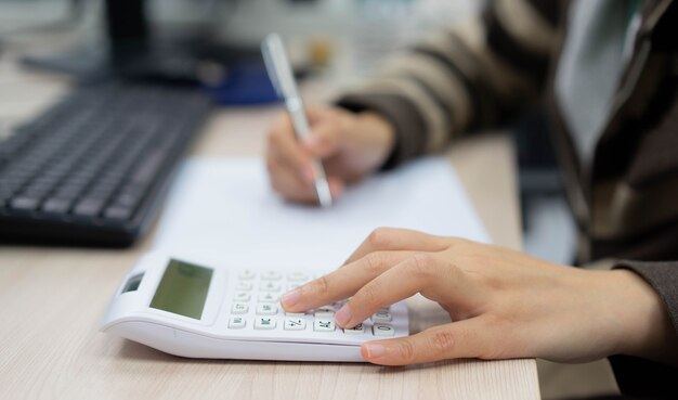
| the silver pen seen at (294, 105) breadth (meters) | 0.011 |
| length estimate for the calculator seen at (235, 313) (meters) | 0.151 |
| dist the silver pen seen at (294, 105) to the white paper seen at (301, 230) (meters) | 0.102 |
